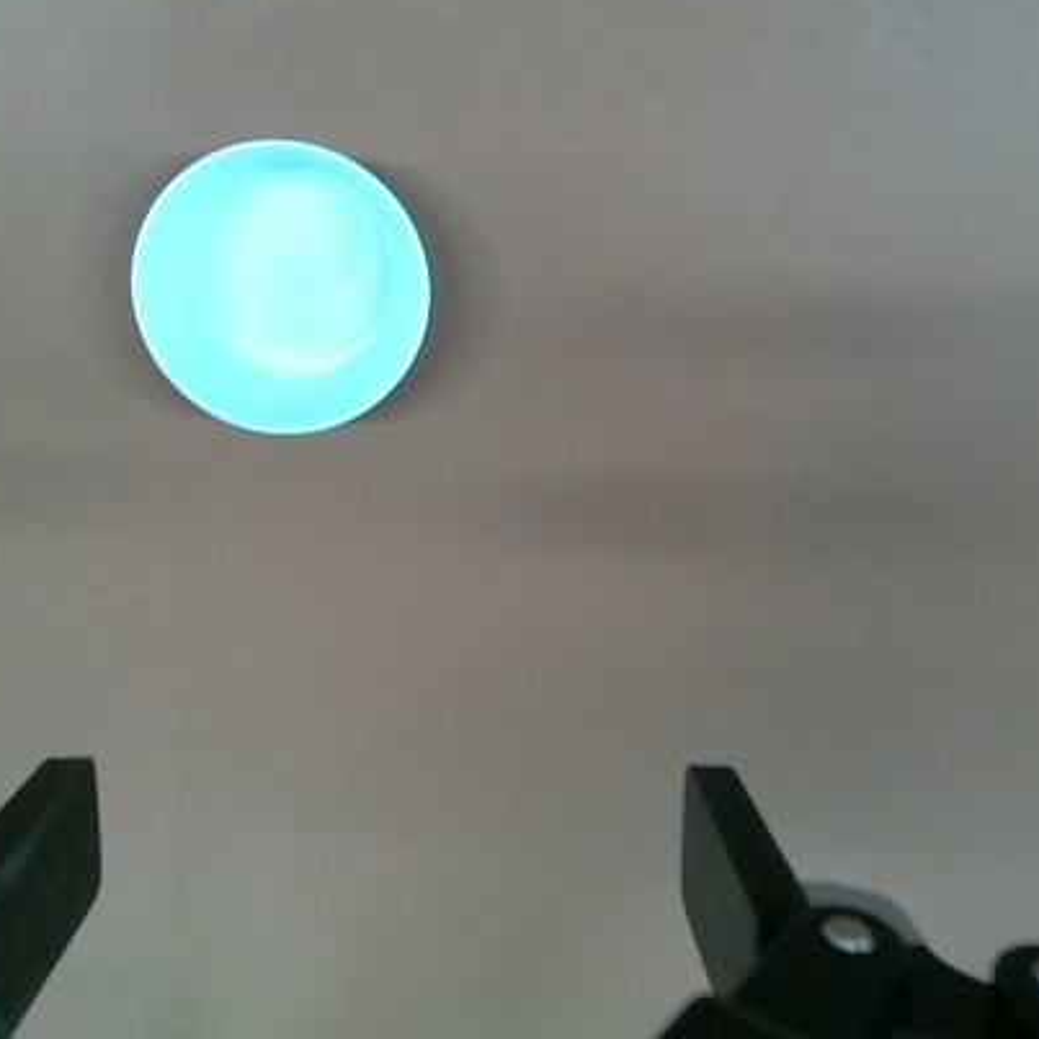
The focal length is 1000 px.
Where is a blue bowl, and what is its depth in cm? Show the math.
Position in the image: (282, 287)
Edges: (130, 287), (431, 287)
Apparent span = 431 - 130 = 301 px
True span ≈ 12.2 cm
Depth = focal length · true span / apparent span = 1000 · 12.2 / 301 = 40.5 cm
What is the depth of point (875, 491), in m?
0.489
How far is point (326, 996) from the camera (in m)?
0.575
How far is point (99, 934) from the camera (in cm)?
55.4
